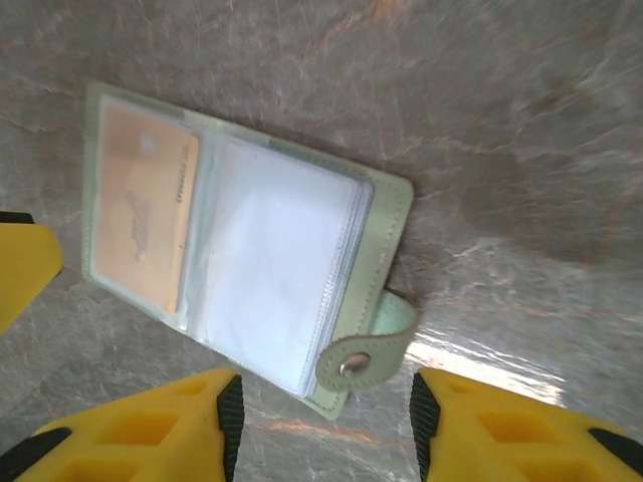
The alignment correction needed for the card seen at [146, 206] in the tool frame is 0.083 m left and 0.006 m up.
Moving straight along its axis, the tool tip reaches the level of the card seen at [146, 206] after 0.101 m.
